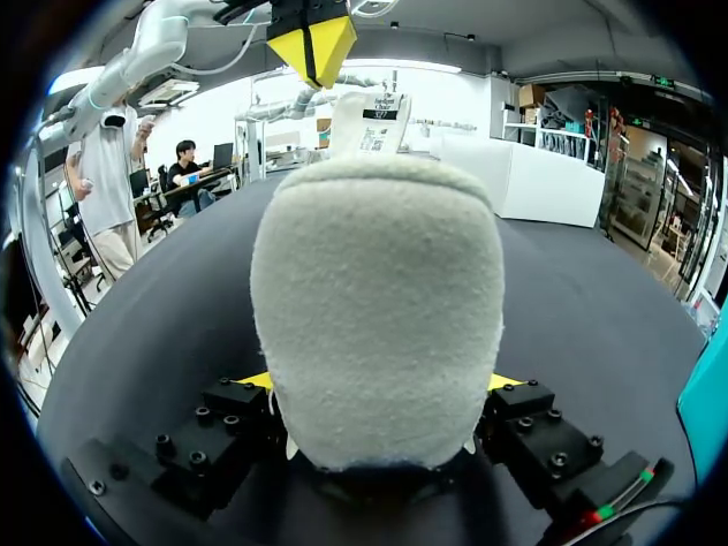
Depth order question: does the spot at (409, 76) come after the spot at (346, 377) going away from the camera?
Yes.
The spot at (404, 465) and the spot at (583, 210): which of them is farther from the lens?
spot at (583, 210)
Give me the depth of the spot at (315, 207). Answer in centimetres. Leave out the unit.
5.1
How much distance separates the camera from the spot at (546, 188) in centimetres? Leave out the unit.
33.6
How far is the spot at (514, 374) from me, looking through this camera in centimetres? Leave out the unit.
12.3
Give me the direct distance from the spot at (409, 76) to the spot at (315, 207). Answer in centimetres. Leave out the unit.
472.7
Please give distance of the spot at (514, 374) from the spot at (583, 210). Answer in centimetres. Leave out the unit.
49.6
